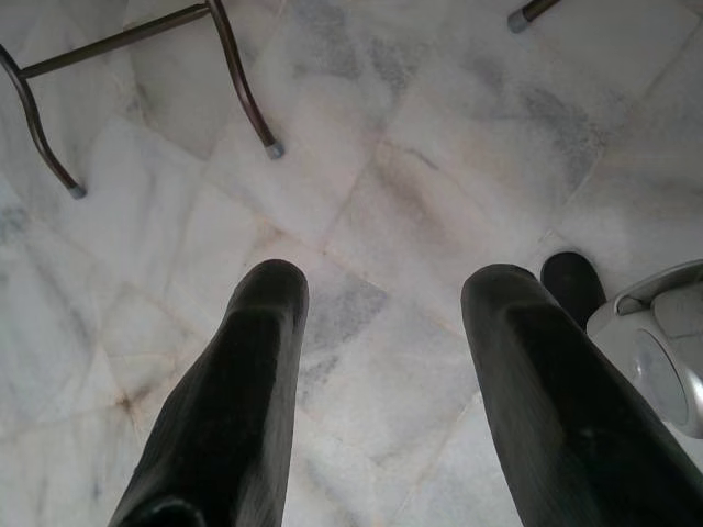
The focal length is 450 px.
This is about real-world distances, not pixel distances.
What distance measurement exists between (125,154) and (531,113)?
712mm

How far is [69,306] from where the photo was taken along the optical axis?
0.909 metres

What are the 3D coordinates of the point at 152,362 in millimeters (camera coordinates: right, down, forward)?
(-373, 186, 833)

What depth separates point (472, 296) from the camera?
0.100m

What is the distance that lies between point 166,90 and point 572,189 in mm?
702

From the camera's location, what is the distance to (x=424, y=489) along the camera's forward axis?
65.8 cm

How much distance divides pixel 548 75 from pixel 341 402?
0.551 metres

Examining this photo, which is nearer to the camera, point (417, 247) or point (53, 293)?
point (417, 247)

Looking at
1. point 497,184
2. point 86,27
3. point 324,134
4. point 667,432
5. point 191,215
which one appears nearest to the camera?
point 667,432

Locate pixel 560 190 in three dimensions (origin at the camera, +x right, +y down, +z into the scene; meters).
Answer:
(0.271, -0.094, 0.594)

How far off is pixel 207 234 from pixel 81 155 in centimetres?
34.8

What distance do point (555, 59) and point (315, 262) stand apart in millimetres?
436

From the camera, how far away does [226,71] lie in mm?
765

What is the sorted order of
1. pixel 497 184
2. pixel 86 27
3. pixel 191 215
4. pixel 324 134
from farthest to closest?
pixel 86 27
pixel 191 215
pixel 324 134
pixel 497 184

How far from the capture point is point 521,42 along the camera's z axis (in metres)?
0.607

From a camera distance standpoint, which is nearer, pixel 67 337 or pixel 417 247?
pixel 417 247

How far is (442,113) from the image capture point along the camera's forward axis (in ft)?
2.105

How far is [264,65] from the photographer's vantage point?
0.739 m

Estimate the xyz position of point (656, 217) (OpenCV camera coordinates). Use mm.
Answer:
(375, -55, 561)

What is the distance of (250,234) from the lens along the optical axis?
748 mm

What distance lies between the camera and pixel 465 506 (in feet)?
2.095

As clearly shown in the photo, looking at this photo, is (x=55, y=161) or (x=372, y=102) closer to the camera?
(x=372, y=102)

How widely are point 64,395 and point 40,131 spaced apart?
52.0 cm
